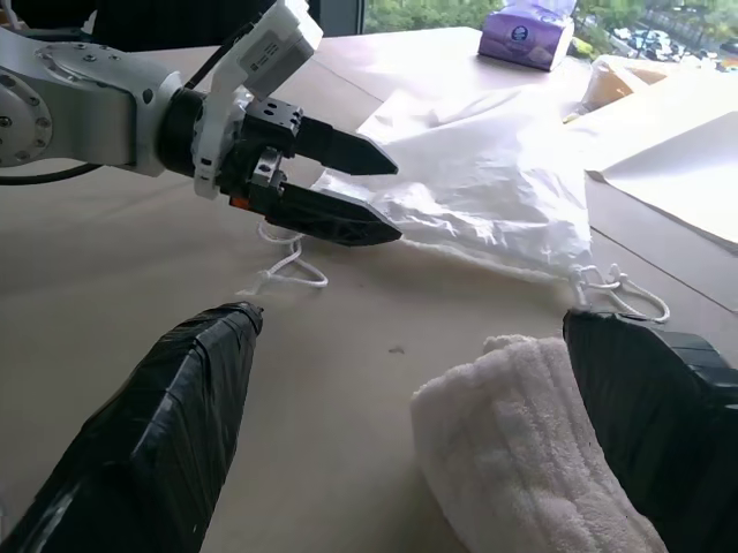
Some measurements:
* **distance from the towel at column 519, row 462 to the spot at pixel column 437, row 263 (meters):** 0.170
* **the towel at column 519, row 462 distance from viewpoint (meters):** 0.138
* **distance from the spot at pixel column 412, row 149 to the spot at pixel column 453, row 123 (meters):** 0.047
